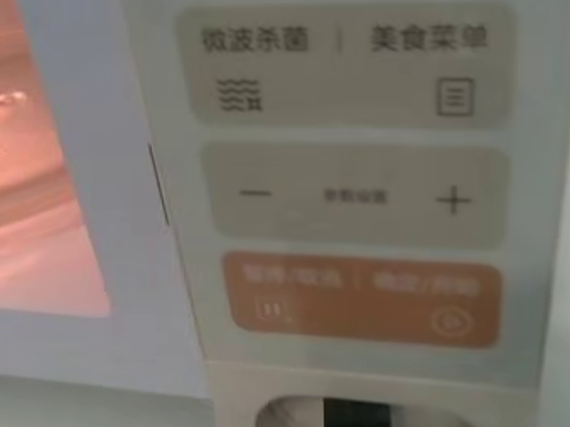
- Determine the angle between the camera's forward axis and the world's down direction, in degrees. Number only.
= 55
